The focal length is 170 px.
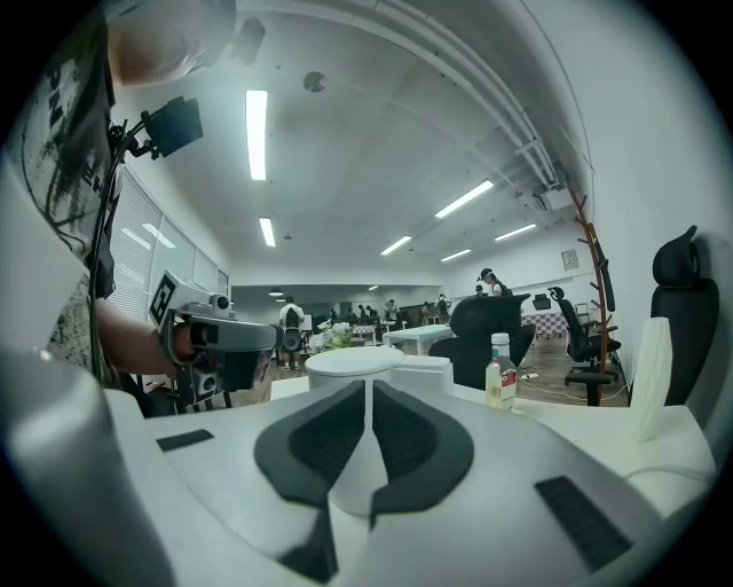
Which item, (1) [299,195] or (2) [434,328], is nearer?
(2) [434,328]

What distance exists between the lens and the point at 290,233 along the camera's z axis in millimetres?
4678

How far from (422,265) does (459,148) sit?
401.5 cm

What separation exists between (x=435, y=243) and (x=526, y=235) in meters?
2.97

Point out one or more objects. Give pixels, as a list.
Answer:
- kettle (355, 365)

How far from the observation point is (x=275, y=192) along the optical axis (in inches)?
121.27

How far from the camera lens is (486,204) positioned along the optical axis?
11.649 ft

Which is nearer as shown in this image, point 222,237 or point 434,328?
point 434,328

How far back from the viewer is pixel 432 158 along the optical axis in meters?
2.54

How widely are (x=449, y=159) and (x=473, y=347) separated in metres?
3.45

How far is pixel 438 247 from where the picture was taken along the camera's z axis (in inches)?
225.18

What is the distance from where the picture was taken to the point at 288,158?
7.671 feet

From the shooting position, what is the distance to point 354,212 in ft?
13.85

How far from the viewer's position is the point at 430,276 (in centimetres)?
593.7

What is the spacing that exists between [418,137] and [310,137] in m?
1.67

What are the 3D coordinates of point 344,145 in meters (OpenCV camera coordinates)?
(-0.391, -2.374, 2.256)

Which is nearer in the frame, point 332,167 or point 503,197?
point 332,167

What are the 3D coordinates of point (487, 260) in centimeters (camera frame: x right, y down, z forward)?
(387.8, -106.0, 496.0)
